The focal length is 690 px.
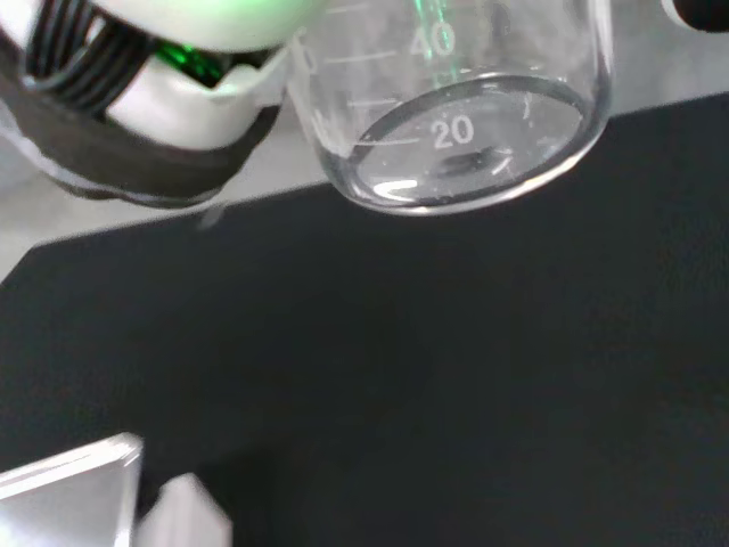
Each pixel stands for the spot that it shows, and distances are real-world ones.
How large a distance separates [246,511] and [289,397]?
0.281 ft

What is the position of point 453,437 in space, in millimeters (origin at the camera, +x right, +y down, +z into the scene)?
(49, 93, 397)

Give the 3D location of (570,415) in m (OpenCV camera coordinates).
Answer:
(0.111, 0.078, 0.386)

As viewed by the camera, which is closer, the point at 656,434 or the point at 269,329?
the point at 656,434

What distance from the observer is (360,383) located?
0.454m

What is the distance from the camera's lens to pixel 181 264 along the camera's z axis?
0.650 m

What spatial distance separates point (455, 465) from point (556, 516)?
0.202 feet

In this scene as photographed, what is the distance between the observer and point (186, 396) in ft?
1.633

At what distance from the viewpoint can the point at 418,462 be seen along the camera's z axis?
0.390 meters

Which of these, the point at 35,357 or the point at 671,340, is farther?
the point at 35,357

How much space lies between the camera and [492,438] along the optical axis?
1.276 ft

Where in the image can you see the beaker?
(456, 104)

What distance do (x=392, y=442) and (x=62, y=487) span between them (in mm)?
176

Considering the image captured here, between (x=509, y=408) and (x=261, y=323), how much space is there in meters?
0.220

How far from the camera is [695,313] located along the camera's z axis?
416 mm

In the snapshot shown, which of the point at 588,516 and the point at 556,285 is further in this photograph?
the point at 556,285

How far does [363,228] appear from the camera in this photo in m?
0.601

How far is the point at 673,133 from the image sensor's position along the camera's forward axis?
57.0 cm
